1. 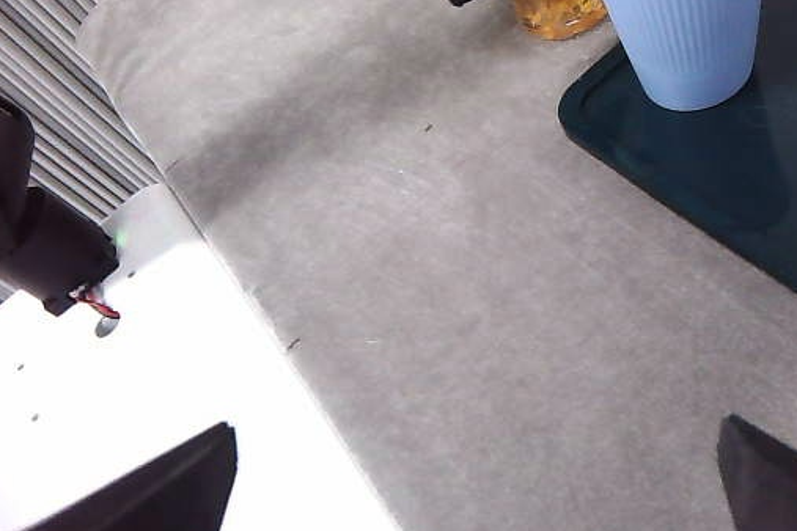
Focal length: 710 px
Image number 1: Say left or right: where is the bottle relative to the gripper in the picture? right
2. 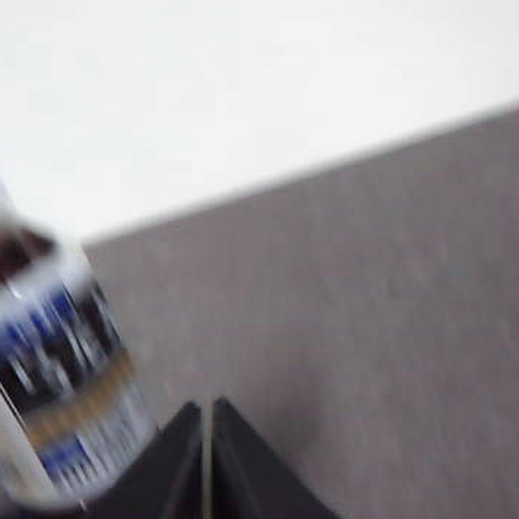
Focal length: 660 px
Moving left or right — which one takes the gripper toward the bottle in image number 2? left
